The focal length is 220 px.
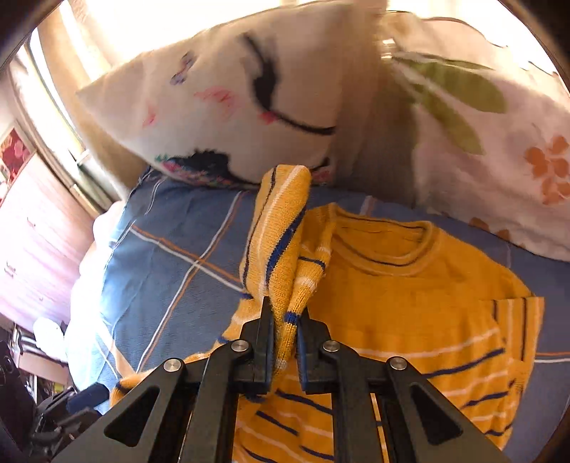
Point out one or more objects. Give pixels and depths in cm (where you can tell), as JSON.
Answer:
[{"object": "white pillow", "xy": [492, 142]}, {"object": "small yellow knitted sweater", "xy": [410, 306], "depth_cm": 17.4}, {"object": "blue checked bedsheet", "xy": [171, 256], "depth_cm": 29.2}]

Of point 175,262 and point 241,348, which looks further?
point 175,262

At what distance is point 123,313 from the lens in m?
0.26

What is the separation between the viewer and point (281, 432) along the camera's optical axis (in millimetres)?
140

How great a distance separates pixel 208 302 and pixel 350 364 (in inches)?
8.22

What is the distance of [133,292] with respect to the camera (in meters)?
0.28

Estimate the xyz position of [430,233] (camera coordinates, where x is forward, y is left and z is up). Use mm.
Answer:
(191, -156, 12)

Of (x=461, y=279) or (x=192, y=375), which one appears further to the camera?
(x=461, y=279)

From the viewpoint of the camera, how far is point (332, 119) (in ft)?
0.58

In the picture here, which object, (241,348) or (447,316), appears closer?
(241,348)

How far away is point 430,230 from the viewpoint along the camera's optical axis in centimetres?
19.2

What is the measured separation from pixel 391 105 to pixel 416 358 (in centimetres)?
25.6

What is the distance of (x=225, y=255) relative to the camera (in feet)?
0.89

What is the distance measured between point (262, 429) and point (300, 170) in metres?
0.21

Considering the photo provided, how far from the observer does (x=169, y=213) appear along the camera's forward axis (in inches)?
13.16

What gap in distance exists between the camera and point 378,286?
192mm

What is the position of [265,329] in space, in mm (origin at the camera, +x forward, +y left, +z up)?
(84, 7, -34)

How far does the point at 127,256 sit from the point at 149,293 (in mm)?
110
